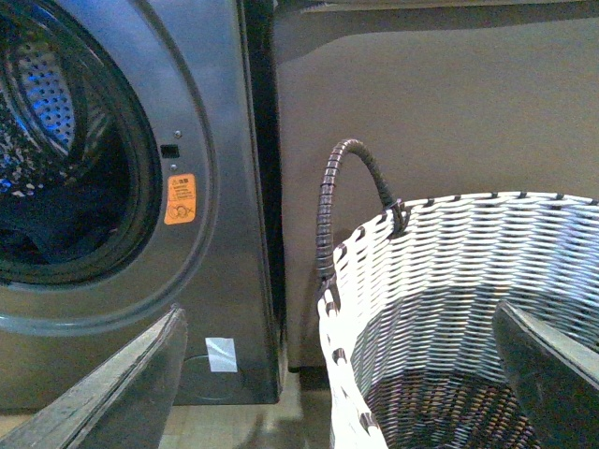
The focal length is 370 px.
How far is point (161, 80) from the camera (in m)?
0.359
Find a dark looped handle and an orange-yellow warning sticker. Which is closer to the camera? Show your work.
Dark looped handle: pixel (326, 210), depth ≈ 24.4 cm
Orange-yellow warning sticker: pixel (180, 199), depth ≈ 42.7 cm
Depths: 24.4 < 42.7
Closer: dark looped handle
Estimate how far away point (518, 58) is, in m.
0.362
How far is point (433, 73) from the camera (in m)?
0.370
